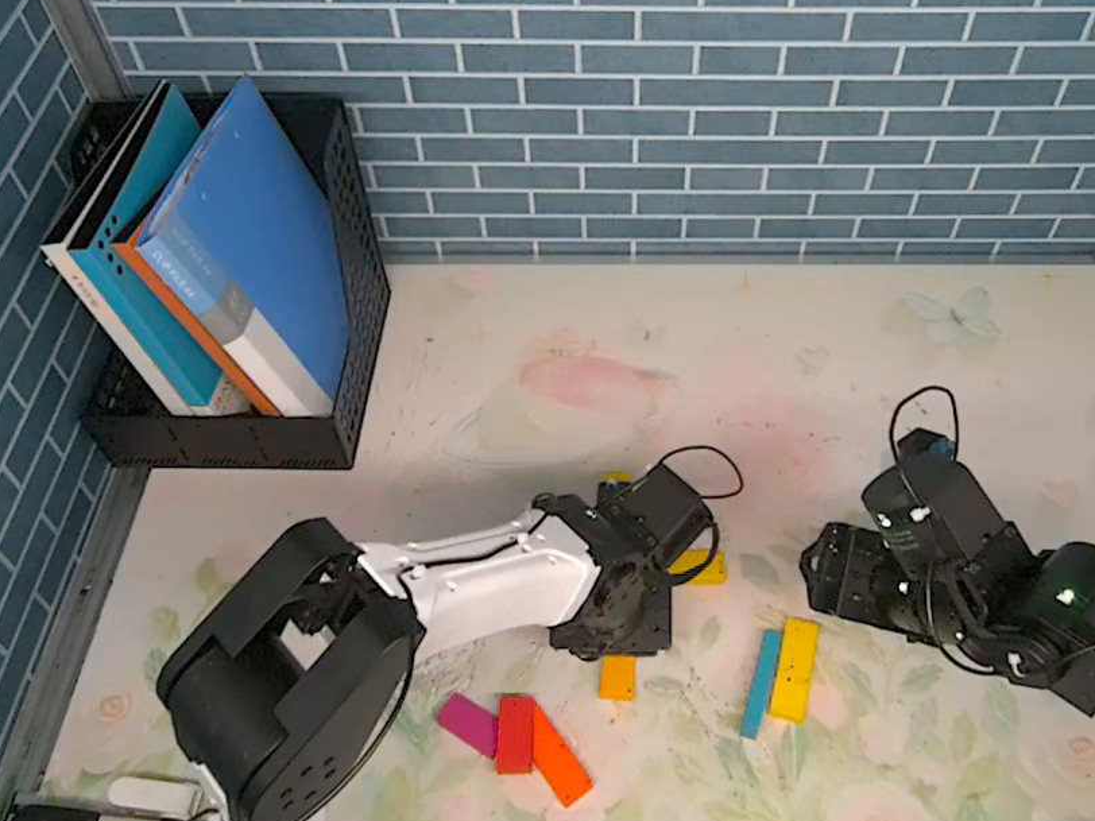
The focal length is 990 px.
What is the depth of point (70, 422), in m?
1.00
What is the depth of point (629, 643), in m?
0.82
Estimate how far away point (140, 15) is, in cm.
100.6
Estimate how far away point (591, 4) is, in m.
1.01
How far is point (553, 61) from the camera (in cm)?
105.7
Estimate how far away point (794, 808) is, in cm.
83.4
